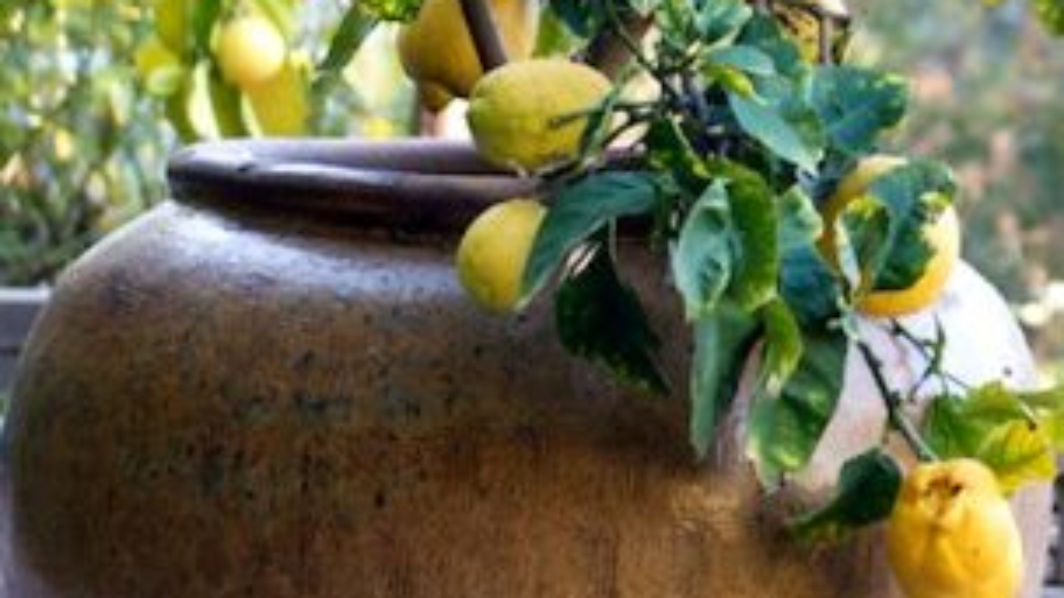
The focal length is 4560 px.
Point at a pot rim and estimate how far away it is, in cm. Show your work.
Position in the image: (344, 180)
Edges: (169, 173), (533, 187)
Size in the image = sqrt((533 - 169)**2 + (187 - 173)**2) = 364 px
True size ~ 16.9 cm
Depth = focal length * true size / size in the image = 4560 * 16.9 / 364 = 211.7 cm
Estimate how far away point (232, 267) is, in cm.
209.4
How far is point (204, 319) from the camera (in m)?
2.073
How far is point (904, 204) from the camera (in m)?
1.966
